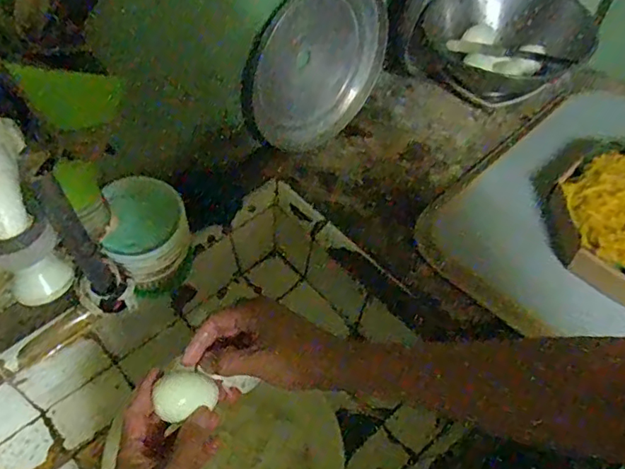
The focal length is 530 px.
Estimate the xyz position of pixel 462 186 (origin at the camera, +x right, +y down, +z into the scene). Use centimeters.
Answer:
(20.7, -6.6, 75.6)

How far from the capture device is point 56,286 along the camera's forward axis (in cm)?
31.2

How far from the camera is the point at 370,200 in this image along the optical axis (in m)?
0.747

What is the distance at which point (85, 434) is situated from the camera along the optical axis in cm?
64.3

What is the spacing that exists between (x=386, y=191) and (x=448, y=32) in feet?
0.865

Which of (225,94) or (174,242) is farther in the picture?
(225,94)

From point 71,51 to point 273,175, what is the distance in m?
0.373

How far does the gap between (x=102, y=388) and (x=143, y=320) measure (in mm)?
104

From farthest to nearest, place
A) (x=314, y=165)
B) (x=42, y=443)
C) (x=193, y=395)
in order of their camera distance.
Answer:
(x=314, y=165) > (x=42, y=443) > (x=193, y=395)

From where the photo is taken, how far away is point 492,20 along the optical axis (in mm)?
853

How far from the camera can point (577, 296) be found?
0.630m

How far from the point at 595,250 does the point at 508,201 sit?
136 millimetres

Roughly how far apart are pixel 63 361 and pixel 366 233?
16.84 inches

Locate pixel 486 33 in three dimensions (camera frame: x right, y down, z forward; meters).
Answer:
(0.267, -0.311, 0.858)

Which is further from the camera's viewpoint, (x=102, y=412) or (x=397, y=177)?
(x=397, y=177)

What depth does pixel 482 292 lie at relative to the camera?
65.1cm

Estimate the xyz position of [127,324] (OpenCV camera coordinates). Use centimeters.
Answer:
(-25.4, 12.3, 70.2)

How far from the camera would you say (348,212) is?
2.413ft

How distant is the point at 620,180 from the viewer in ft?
2.194

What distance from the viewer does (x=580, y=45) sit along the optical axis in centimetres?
85.1

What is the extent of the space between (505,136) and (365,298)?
1.171ft

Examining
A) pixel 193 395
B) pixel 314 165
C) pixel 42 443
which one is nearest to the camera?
pixel 193 395
